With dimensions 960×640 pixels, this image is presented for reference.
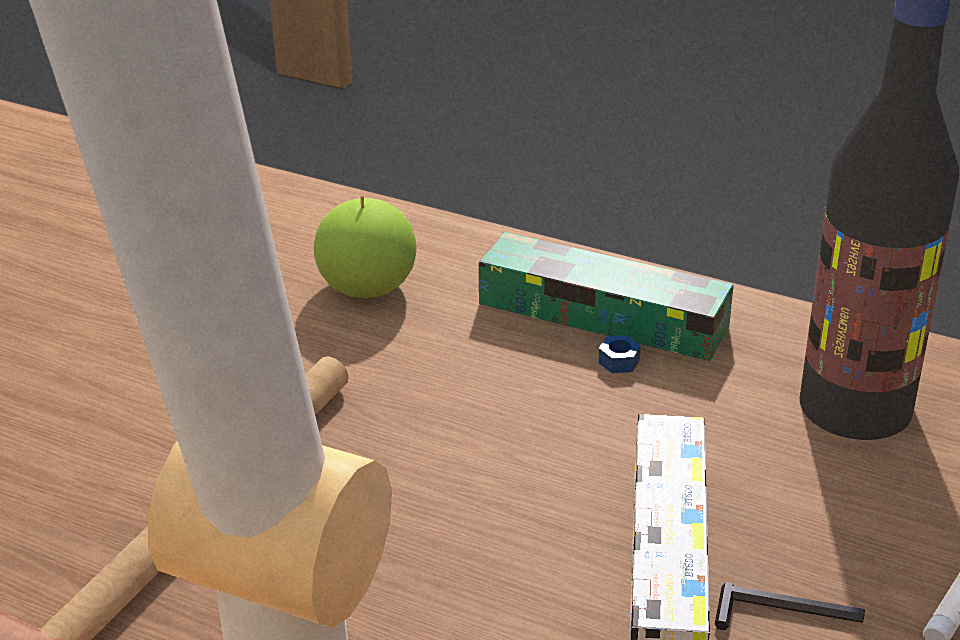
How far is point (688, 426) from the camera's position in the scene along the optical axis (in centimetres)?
97.5

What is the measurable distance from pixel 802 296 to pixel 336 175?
3.246ft

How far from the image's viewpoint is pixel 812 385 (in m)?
1.029

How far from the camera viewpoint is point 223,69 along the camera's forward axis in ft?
1.701

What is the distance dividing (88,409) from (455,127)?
2.354 meters

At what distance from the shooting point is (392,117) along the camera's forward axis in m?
3.395

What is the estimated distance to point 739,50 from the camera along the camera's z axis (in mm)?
3655

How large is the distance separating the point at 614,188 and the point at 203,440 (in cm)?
256.4

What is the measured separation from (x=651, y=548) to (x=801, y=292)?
200.6cm

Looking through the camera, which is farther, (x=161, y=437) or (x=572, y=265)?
(x=572, y=265)

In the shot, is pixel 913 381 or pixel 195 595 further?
pixel 913 381

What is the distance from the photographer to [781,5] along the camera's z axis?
386.4 cm

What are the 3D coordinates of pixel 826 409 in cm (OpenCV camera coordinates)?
(22.9, 5.9, 102.5)

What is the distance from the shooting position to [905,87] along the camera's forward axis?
2.964 feet

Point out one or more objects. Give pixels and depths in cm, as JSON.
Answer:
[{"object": "bottle", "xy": [883, 242], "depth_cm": 93.9}, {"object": "box", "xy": [606, 295], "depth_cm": 110.4}]

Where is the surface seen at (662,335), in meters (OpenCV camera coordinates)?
(0.130, 0.011, 1.102)

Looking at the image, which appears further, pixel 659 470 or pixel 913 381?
pixel 913 381

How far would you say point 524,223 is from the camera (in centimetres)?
302.8
